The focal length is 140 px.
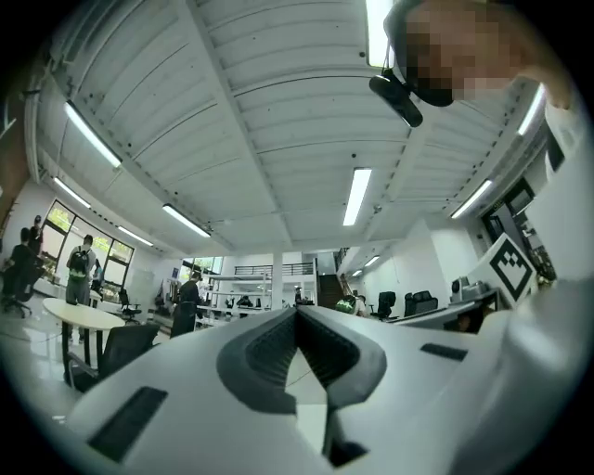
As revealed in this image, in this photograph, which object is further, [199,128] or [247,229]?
[247,229]

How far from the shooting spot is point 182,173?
1.629 m

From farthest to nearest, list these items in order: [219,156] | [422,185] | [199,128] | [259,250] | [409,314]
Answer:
1. [259,250]
2. [409,314]
3. [422,185]
4. [219,156]
5. [199,128]

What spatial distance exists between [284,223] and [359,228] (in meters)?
1.929

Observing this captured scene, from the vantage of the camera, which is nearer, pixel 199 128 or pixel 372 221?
pixel 199 128

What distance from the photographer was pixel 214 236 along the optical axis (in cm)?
321.6

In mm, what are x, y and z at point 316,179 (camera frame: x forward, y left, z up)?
(2018, -270, 889)

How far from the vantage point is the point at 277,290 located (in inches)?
129.70

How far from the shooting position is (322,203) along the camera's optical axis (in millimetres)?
2520

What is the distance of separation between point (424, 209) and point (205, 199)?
4.586 m

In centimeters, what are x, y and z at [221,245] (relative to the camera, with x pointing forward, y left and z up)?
(356.1, 210.2, -19.9)

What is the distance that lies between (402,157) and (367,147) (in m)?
0.613

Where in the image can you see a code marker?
(511, 265)

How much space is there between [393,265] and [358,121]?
14.783ft

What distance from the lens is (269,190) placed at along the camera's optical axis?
2.023 meters

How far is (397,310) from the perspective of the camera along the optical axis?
383.8cm

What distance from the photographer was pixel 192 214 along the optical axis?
252.5 cm

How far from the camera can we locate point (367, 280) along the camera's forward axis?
594.4cm
